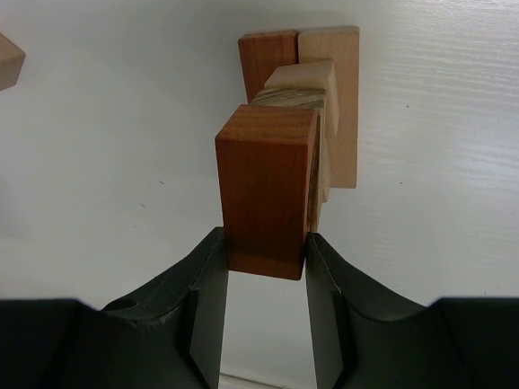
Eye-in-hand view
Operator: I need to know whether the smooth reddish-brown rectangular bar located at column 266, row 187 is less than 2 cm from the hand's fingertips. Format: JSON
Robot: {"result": false}
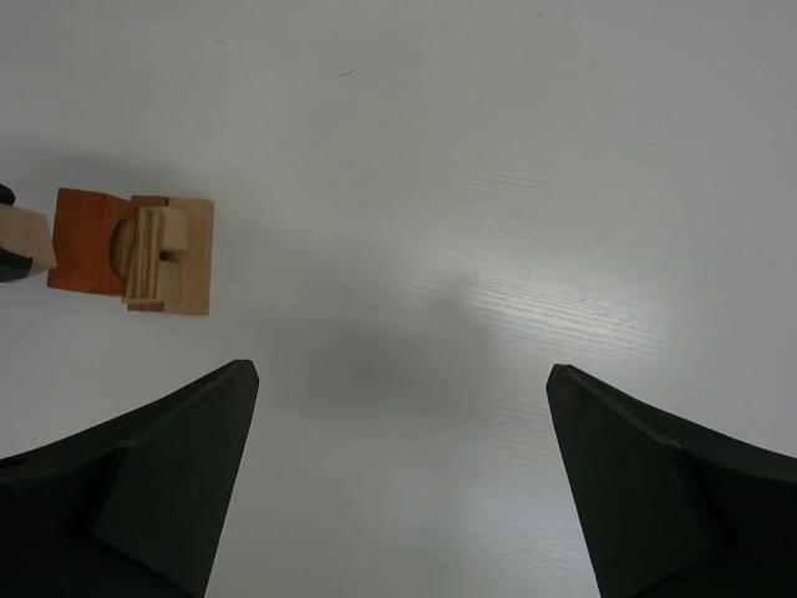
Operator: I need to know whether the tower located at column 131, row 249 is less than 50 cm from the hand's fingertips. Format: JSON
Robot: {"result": true}
